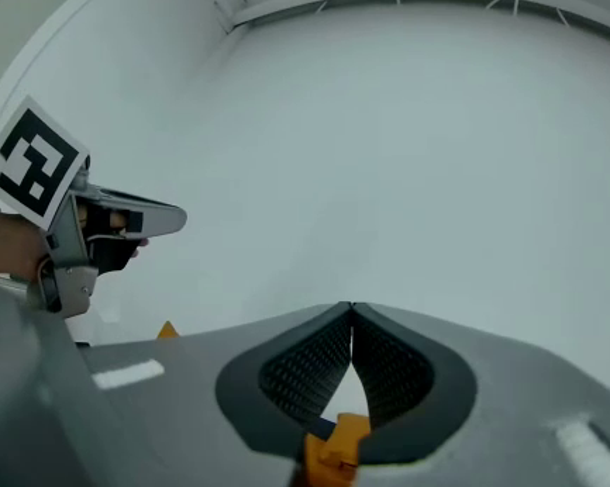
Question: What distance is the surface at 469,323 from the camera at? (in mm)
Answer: 434 mm

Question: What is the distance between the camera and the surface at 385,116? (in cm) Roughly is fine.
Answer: 62 cm

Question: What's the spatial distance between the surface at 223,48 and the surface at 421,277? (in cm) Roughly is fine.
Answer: 196 cm

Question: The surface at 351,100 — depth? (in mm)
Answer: 694 mm

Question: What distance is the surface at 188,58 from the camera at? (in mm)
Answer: 1127 mm

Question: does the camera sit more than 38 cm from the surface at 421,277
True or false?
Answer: True

